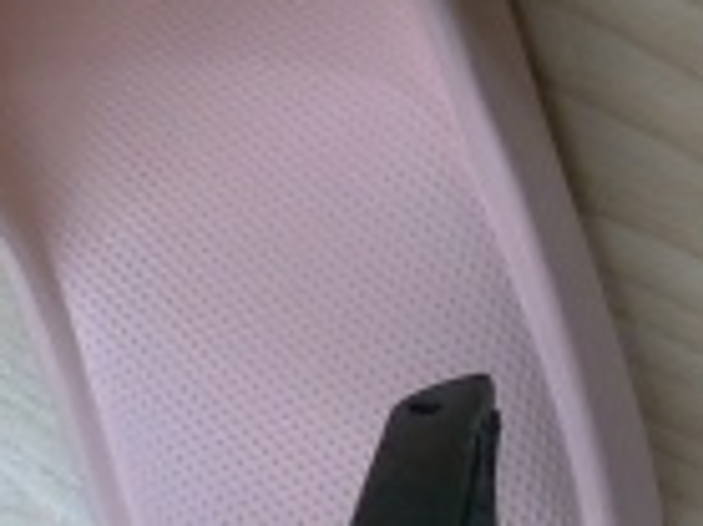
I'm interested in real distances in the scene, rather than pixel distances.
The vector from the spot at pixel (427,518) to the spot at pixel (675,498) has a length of 5 in.
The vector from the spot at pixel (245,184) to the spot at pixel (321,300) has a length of 1 in.
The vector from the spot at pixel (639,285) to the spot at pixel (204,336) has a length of 3 in.
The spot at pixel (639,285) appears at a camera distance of 7 in.
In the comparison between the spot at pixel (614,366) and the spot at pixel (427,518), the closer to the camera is the spot at pixel (427,518).
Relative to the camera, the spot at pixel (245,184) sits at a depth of 7 in.
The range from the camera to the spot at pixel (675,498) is 7 in.
